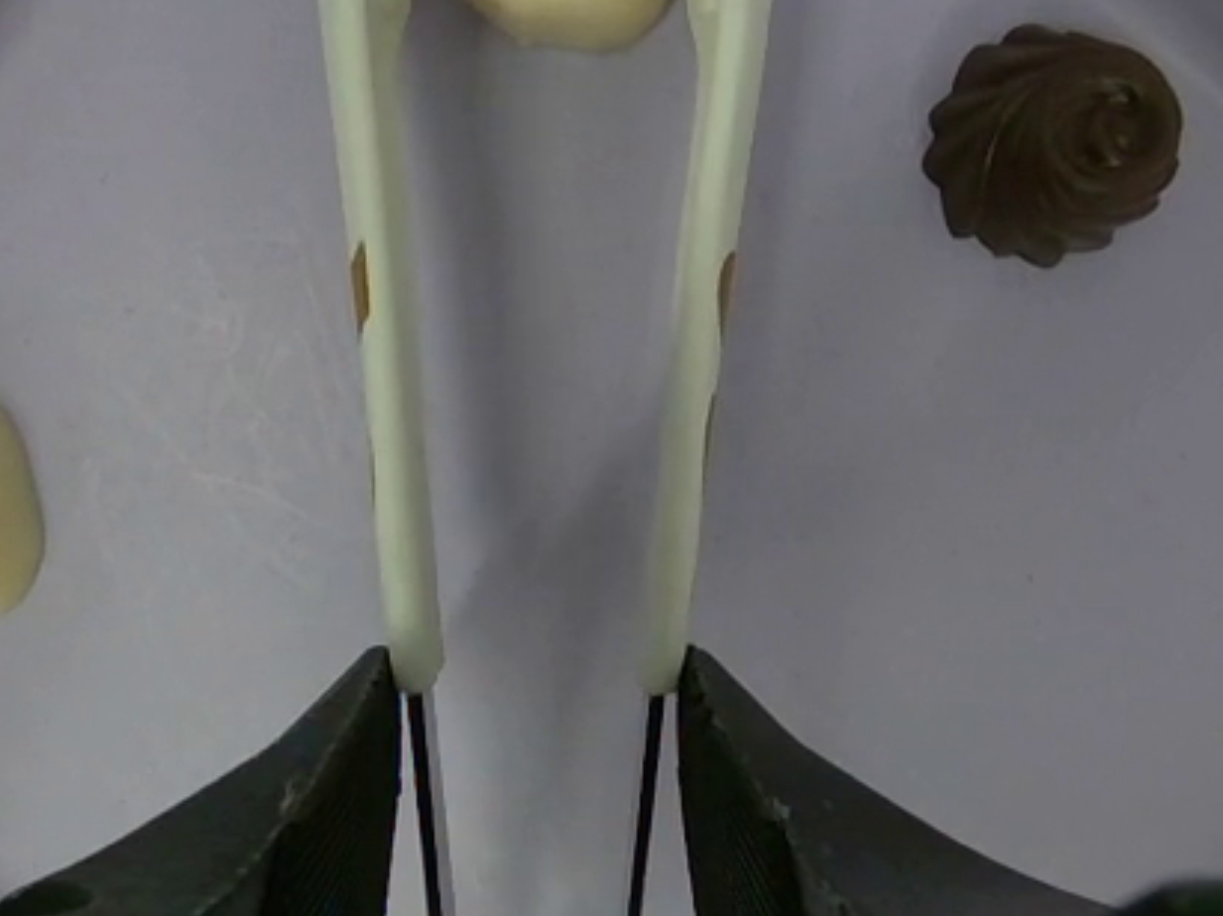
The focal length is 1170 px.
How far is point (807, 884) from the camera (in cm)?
7.8
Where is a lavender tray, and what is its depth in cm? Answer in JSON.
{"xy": [944, 542], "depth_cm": 16.2}
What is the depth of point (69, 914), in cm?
7.1
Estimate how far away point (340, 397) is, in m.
0.163
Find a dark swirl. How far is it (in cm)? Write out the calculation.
Pixel: (1054, 141)
Edge pixels: (929, 114), (1171, 179)
Apparent size = √((1171 - 929)² + (179 - 114)²) = 251 px
Real size ≈ 3.0 cm
Depth = focal length · real size / apparent size = 1170 · 3.0 / 251 = 14.0 cm
